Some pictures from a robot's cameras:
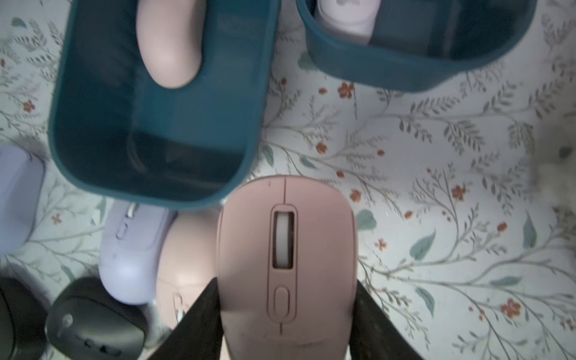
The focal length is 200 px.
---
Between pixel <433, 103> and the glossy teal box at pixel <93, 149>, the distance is 0.324 meters.
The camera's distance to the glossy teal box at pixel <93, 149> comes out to 0.180 meters.
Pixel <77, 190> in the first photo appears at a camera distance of 0.225 meters.
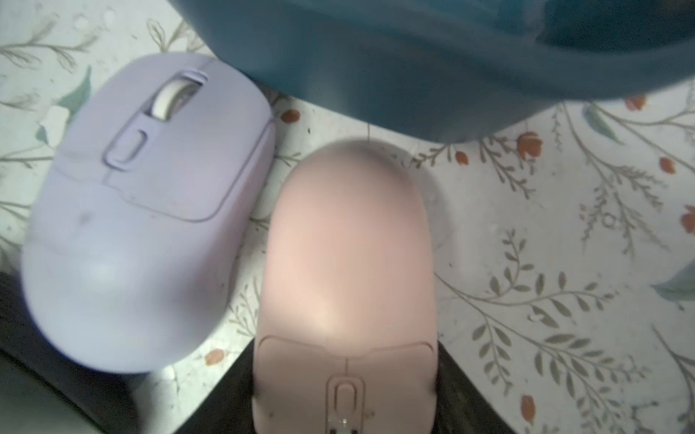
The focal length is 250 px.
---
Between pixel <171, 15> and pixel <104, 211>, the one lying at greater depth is pixel <171, 15>.
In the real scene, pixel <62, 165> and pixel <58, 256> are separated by 0.024 meters, point to point.
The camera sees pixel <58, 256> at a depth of 0.063 meters.
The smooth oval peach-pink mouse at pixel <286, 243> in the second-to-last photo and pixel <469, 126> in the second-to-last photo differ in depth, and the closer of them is the smooth oval peach-pink mouse at pixel <286, 243> in the second-to-last photo.
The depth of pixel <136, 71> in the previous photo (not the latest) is 0.217 meters.
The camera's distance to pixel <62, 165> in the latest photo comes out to 0.068 meters.
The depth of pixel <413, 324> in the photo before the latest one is 0.190 meters.
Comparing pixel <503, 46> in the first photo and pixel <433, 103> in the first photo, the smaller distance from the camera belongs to pixel <503, 46> in the first photo.
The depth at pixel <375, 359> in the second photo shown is 0.067 meters.
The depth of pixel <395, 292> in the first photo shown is 0.192 meters.
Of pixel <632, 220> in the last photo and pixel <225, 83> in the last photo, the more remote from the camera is pixel <632, 220> in the last photo.
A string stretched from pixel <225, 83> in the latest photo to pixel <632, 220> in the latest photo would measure 0.177 meters.
